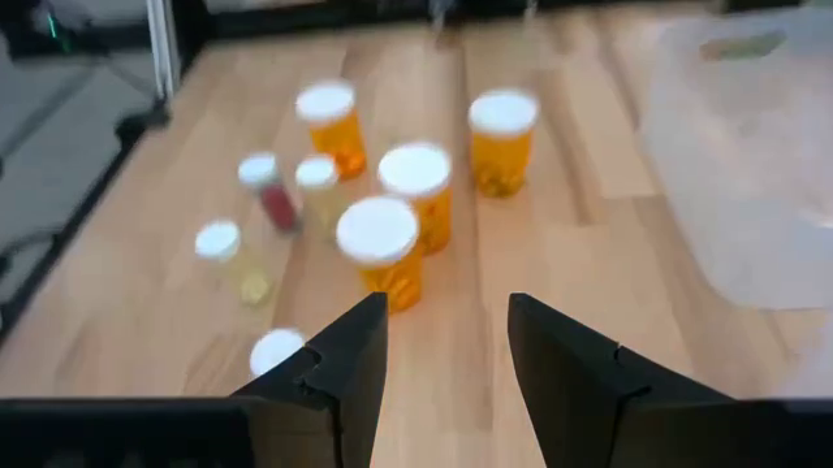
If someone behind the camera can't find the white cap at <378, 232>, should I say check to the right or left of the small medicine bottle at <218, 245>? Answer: Right
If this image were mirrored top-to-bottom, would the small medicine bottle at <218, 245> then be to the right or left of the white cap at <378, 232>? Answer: Left
